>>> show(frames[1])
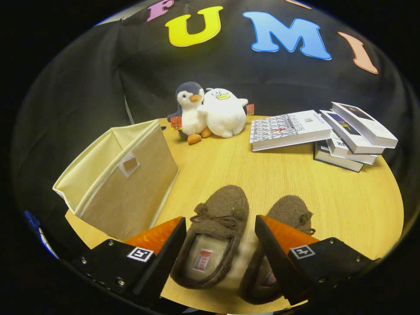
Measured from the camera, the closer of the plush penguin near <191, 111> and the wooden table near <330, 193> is the wooden table.
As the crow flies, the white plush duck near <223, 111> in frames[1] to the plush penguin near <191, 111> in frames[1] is 110 mm.
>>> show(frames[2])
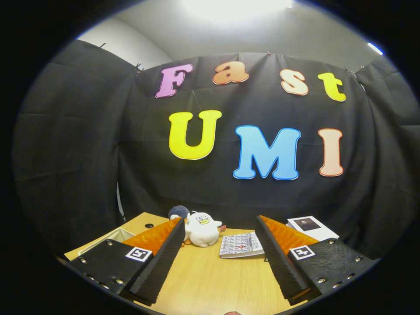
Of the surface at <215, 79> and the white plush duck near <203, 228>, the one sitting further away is the surface at <215, 79>.
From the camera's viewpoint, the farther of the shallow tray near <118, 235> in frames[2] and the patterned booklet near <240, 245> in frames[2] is the patterned booklet.
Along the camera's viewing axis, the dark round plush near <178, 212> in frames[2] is 580 mm out.
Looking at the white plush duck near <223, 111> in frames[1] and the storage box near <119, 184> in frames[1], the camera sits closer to the storage box.
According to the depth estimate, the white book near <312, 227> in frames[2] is 458 mm from the camera.
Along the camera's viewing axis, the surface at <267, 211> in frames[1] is 257 mm out.
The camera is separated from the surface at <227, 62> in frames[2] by 813 mm.
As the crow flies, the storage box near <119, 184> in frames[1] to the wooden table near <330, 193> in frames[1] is 426 mm.
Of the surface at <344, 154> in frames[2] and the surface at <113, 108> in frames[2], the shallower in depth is the surface at <344, 154> in frames[2].
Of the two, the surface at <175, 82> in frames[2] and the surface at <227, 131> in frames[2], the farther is the surface at <175, 82> in frames[2].
